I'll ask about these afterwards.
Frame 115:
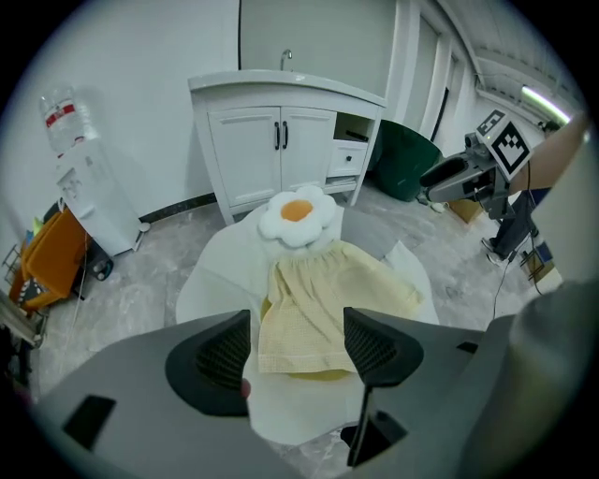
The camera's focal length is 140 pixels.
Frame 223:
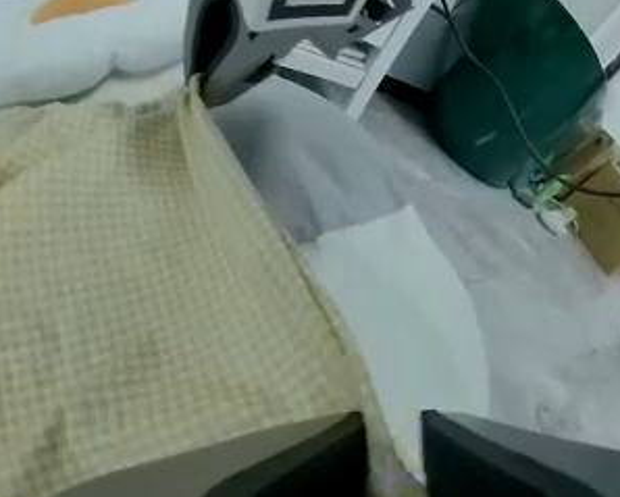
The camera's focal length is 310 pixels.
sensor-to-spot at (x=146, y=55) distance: 306 mm.
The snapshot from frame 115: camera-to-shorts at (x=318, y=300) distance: 344 mm.
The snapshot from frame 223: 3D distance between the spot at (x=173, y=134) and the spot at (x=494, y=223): 1087 mm.
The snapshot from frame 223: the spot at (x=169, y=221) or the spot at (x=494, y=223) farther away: The spot at (x=494, y=223).
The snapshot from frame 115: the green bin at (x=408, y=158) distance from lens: 885 mm.
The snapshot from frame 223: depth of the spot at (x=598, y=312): 973 mm.
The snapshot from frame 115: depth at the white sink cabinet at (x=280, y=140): 553 mm.
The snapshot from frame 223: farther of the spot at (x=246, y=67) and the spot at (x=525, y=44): The spot at (x=525, y=44).
